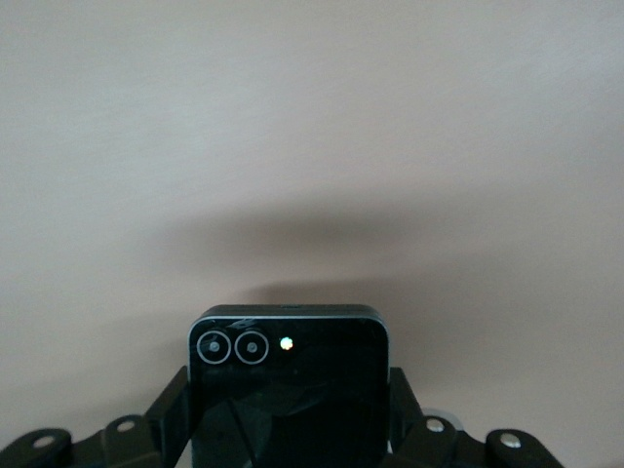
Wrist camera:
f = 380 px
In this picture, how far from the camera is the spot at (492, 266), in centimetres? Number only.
22.7
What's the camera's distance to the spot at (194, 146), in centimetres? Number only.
19.1
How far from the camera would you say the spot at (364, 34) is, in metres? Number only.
0.194
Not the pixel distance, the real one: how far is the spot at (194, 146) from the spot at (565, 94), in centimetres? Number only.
21.0
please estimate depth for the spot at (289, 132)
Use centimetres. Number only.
19.8
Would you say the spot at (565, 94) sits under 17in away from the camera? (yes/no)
Yes
